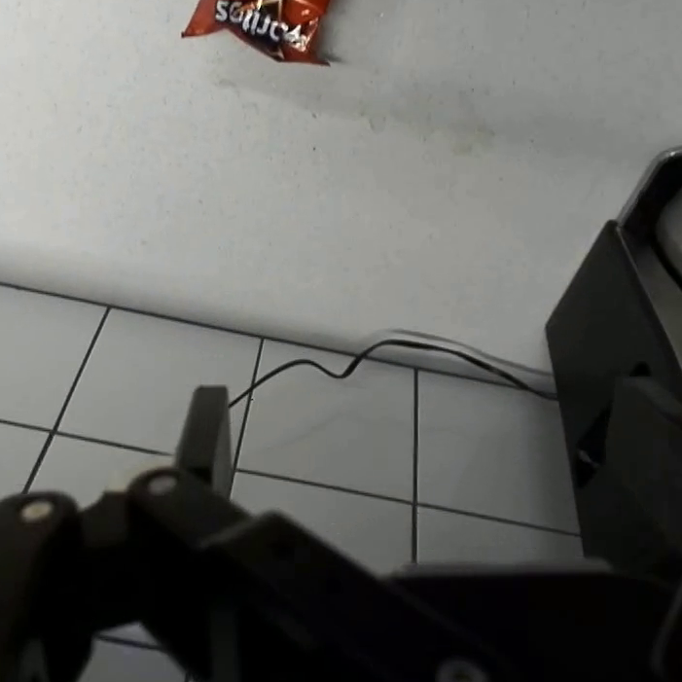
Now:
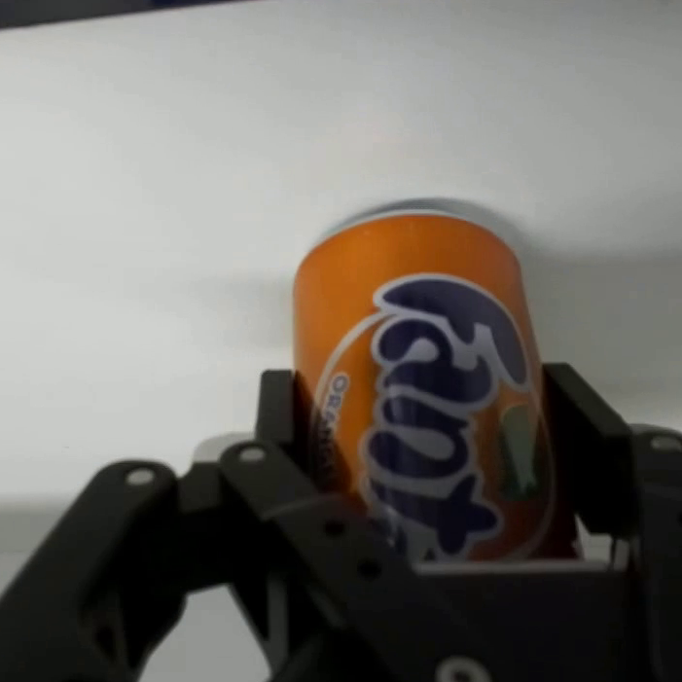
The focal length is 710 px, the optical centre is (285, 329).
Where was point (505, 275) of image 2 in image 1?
out of view
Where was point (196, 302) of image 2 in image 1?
out of view
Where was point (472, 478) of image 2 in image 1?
out of view
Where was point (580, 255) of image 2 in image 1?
out of view
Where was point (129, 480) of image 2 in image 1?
on the gripper
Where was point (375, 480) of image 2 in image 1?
out of view
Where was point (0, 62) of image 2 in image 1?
out of view
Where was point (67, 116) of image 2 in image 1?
out of view
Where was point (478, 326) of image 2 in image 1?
out of view
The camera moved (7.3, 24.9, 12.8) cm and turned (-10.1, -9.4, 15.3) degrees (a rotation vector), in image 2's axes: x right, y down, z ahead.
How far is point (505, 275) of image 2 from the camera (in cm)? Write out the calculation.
Match in image 1: out of view, so can't triangulate
Estimated depth ~ 15.8 cm
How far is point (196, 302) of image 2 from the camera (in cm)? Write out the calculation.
Match in image 1: out of view, so can't triangulate
Estimated depth ~ 20.5 cm
